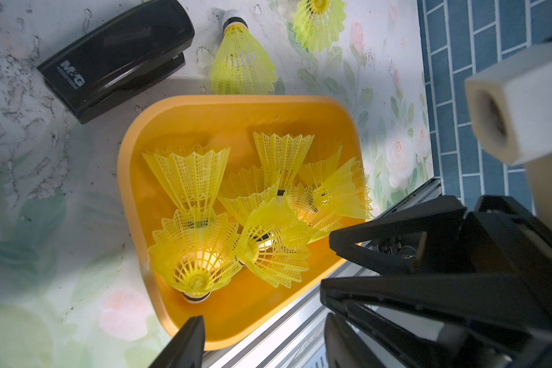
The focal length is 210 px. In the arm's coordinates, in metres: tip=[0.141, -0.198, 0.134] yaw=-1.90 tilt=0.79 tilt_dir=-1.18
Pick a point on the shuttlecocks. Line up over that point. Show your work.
Shuttlecocks: pixel (195, 268)
Spot straight below the gripper: (203, 273)
Gap right in the picture ≈ -0.005 m
Gap up in the picture ≈ 0.003 m
Picture right, in the arm's axes = (cos(yaw), sin(yaw)) = (cos(-1.90), sin(-1.90)) = (-0.323, -0.946)
Picture up, in the arm's axes = (-sin(yaw), cos(yaw)) = (0.946, -0.323)
Move = gap right * picture right + gap up * picture up = -0.005 * (-0.323, -0.946) + 0.003 * (0.946, -0.323) = (0.004, 0.004) m
Target = tip + move = (0.141, -0.198) + (0.004, 0.004) = (0.145, -0.194) m
Length of the move = sqrt(0.004^2 + 0.004^2) = 0.006 m
Lined up already (within 0.02 m)? 0.006 < 0.02, so yes
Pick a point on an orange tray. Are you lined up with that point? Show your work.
Orange tray: pixel (230, 103)
Spot straight below the gripper: (203, 273)
Gap right in the picture ≈ 0.012 m
Gap up in the picture ≈ 0.116 m
Picture right, in the arm's axes = (cos(yaw), sin(yaw)) = (cos(-1.90), sin(-1.90)) = (-0.323, -0.946)
Picture up, in the arm's axes = (-sin(yaw), cos(yaw)) = (0.946, -0.323)
Move = gap right * picture right + gap up * picture up = 0.012 * (-0.323, -0.946) + 0.116 * (0.946, -0.323) = (0.106, -0.049) m
Target = tip + move = (0.141, -0.198) + (0.106, -0.049) = (0.247, -0.247) m
Length of the move = sqrt(0.106^2 + (-0.049)^2) = 0.117 m
Lined up (within 0.02 m)? 0.117 >= 0.02, so no
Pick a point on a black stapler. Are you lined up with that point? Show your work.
Black stapler: pixel (118, 54)
Spot straight below the gripper: (203, 273)
Gap right in the picture ≈ -0.053 m
Gap up in the picture ≈ 0.140 m
Picture right, in the arm's axes = (cos(yaw), sin(yaw)) = (cos(-1.90), sin(-1.90)) = (-0.323, -0.946)
Picture up, in the arm's axes = (-sin(yaw), cos(yaw)) = (0.946, -0.323)
Move = gap right * picture right + gap up * picture up = -0.053 * (-0.323, -0.946) + 0.140 * (0.946, -0.323) = (0.150, 0.005) m
Target = tip + move = (0.141, -0.198) + (0.150, 0.005) = (0.291, -0.193) m
Length of the move = sqrt(0.150^2 + 0.005^2) = 0.150 m
Lined up (within 0.02 m)? 0.150 >= 0.02, so no
